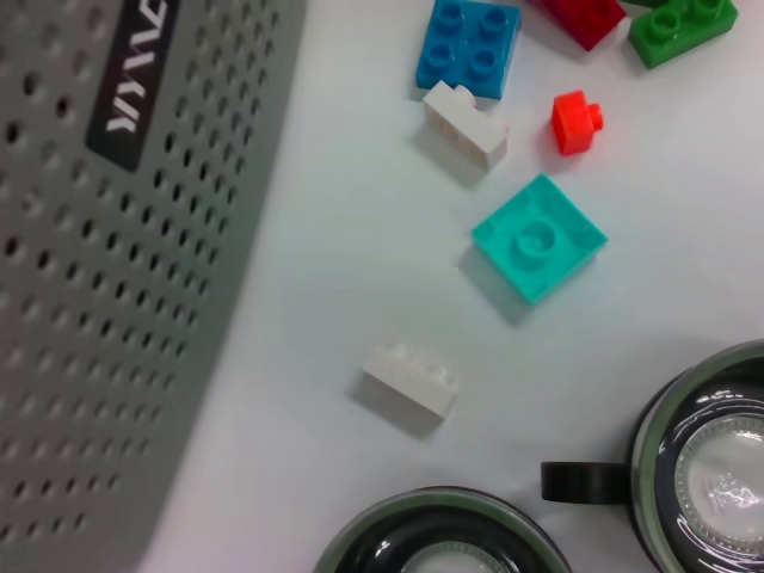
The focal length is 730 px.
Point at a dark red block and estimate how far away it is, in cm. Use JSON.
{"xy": [587, 20], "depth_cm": 25.5}
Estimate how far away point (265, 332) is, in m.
0.264
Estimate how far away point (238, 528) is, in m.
0.250
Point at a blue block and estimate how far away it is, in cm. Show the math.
Position in the image: (537, 239)
Opposite edges: (501, 271), (574, 206)
Apparent size = sqrt((574 - 501)**2 + (271 - 206)**2) = 98 px
Real size ~ 3.2 cm
Distance = focal length * real size / apparent size = 730 * 3.2 / 98 = 23.8 cm
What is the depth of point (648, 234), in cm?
24.5
